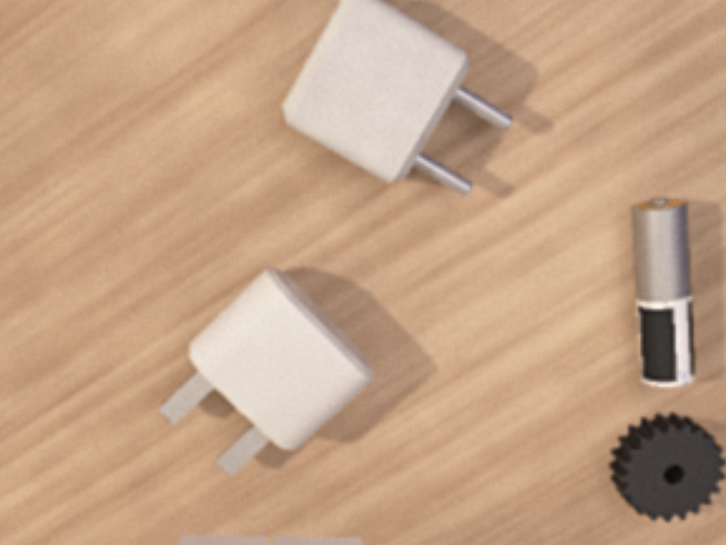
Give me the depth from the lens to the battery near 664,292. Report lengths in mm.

273

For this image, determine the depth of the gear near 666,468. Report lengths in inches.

11.8

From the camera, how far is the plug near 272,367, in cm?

26.0

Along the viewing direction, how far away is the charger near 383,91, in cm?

24.8

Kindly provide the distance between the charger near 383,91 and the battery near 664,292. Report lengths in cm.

9.4

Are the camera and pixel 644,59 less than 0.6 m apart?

Yes.

